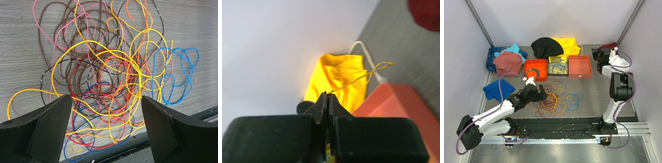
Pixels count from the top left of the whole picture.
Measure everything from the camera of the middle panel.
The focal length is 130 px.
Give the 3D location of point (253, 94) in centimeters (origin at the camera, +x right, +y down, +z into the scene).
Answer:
(-25.3, 4.2, 42.8)

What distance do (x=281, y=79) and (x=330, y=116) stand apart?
363 mm

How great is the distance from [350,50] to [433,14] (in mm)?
231

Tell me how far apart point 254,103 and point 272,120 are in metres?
0.508

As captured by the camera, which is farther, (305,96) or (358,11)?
(305,96)

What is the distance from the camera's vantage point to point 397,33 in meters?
0.258

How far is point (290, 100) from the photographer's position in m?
0.507

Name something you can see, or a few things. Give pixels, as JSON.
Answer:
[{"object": "thin yellow cable", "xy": [358, 79]}]

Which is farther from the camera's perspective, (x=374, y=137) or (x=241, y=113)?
(x=241, y=113)

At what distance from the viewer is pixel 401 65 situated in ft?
0.819

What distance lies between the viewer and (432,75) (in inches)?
7.96

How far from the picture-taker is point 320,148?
0.063 m

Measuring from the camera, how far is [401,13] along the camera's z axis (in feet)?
0.831

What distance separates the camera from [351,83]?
0.340 m

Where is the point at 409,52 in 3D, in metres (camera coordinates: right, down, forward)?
(0.139, -0.052, 0.235)

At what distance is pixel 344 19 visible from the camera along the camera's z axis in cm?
31.8

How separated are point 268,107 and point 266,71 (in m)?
0.190

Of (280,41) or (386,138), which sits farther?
(280,41)
